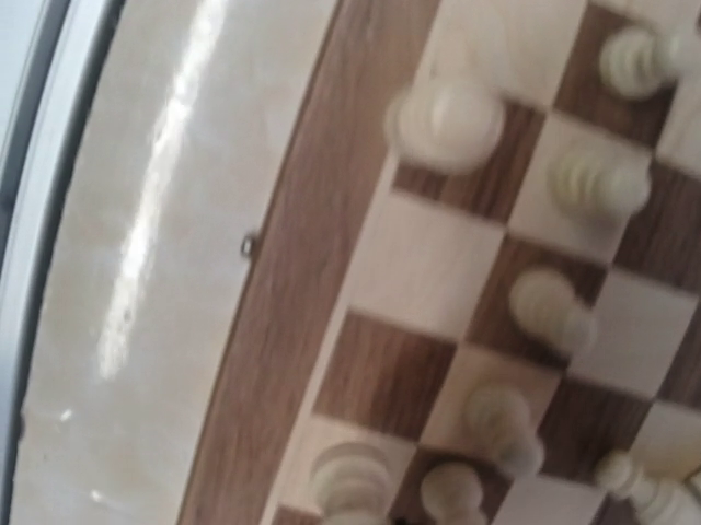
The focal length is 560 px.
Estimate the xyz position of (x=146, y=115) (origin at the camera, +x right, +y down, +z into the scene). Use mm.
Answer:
(-56, -41, 149)

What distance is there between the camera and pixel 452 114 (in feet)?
0.26

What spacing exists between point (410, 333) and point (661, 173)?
7.5 cm

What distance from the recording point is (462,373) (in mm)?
139

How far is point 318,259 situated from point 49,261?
0.290 ft

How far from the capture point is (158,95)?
0.15 meters

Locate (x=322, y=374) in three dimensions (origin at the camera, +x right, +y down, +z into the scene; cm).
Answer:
(-0.6, 2.8, 14.0)

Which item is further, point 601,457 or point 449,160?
point 601,457

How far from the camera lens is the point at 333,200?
130mm

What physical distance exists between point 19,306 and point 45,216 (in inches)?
1.22

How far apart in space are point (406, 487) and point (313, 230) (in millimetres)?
75

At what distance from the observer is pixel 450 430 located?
143 mm

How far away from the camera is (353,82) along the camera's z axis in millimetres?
125

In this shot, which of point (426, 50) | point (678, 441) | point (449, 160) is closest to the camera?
point (449, 160)

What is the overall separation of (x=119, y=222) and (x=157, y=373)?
4.8 cm

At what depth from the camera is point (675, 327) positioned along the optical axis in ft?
0.45

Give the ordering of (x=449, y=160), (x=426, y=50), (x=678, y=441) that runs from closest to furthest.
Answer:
(x=449, y=160)
(x=426, y=50)
(x=678, y=441)

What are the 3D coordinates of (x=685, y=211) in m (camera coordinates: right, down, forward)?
(0.087, -0.013, 0.130)

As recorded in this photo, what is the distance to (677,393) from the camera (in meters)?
0.14

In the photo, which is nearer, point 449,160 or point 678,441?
point 449,160

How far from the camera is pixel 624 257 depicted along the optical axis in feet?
0.44

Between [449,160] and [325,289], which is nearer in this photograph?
[449,160]

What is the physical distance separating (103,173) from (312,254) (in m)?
0.07
